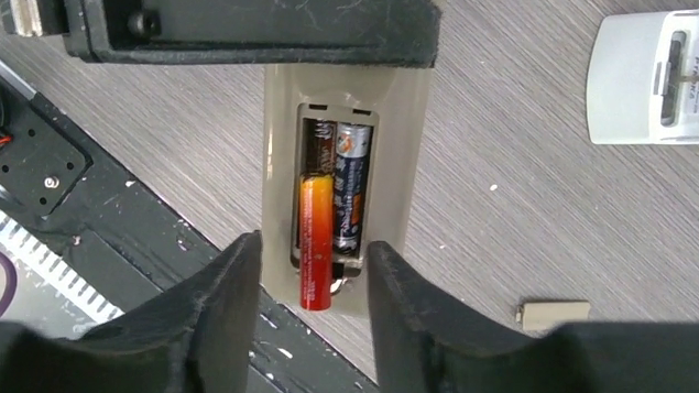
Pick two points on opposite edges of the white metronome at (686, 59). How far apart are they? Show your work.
Actual size: about 7.8 cm
Edges: (686, 10), (686, 143)
Size in pixels = 143 - 10 = 133 px
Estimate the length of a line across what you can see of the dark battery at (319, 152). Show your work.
Actual size: about 1.7 cm
Edges: (319, 174), (320, 120)
Size in pixels = sqrt((320 - 319)^2 + (174 - 120)^2) = 54 px
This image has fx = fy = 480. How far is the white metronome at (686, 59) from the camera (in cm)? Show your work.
Depth = focal length * actual size / size in pixels = 480 * 7.8 / 133 = 28.2 cm
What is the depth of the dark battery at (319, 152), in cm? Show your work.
Depth = focal length * actual size / size in pixels = 480 * 1.7 / 54 = 15.1 cm
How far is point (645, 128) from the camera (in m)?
0.297
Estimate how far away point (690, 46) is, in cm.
27.8
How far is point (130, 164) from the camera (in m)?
0.391
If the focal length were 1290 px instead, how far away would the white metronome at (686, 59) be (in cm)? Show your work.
Depth = focal length * actual size / size in pixels = 1290 * 7.8 / 133 = 75.7 cm
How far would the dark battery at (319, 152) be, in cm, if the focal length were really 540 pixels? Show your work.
Depth = focal length * actual size / size in pixels = 540 * 1.7 / 54 = 17.0 cm
